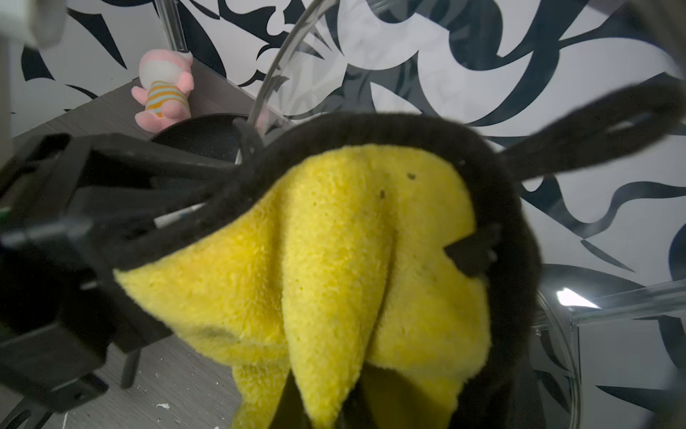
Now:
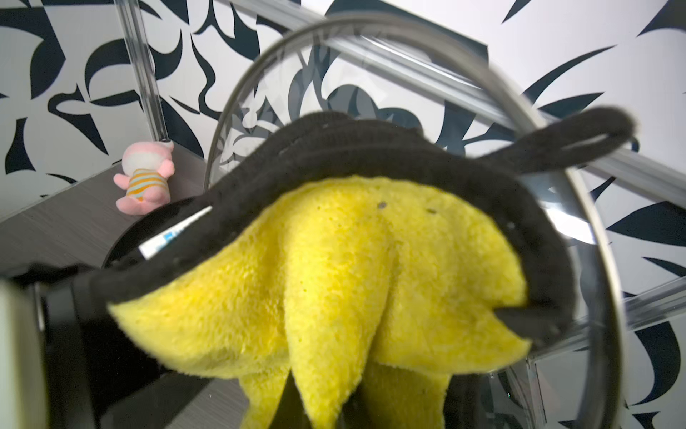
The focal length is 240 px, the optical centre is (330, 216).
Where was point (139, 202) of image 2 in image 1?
[158, 118]
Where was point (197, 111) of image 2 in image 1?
[217, 14]
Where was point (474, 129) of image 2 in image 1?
[582, 22]
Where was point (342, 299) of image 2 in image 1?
moved
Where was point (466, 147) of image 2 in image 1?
[562, 51]
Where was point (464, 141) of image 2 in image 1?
[561, 42]
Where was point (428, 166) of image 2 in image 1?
moved
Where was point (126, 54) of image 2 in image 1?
out of view
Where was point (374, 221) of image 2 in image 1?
moved
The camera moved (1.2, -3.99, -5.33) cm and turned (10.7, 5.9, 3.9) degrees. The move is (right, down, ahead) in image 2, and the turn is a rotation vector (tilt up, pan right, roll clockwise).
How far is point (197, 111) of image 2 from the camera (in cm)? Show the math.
Same point in image 1: (217, 14)
Lens distortion: small, but non-square pixels can throw off triangulation
Depth by eye: about 63.5 cm
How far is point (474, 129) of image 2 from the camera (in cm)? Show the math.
Same point in image 1: (582, 22)
Lens distortion: small, but non-square pixels can throw off triangulation
Depth by eye: about 41.7 cm
